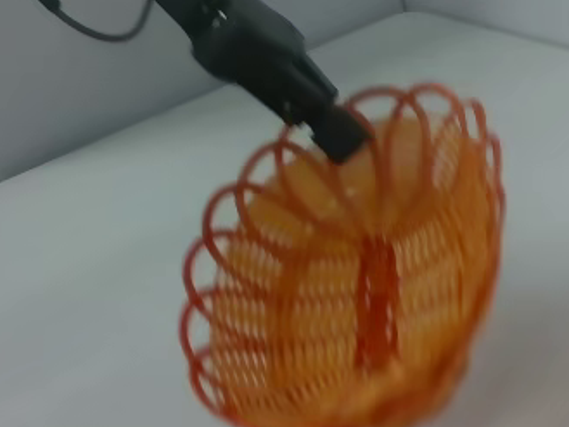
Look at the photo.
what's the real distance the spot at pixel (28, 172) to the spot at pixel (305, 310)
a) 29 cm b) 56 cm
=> b) 56 cm
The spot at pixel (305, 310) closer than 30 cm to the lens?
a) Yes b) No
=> b) No
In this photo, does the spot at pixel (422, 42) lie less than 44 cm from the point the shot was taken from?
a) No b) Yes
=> a) No
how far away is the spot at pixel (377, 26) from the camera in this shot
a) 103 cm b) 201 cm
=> a) 103 cm
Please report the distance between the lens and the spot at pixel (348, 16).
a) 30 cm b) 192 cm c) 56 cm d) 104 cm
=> d) 104 cm
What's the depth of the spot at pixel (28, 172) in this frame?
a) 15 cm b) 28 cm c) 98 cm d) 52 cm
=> c) 98 cm
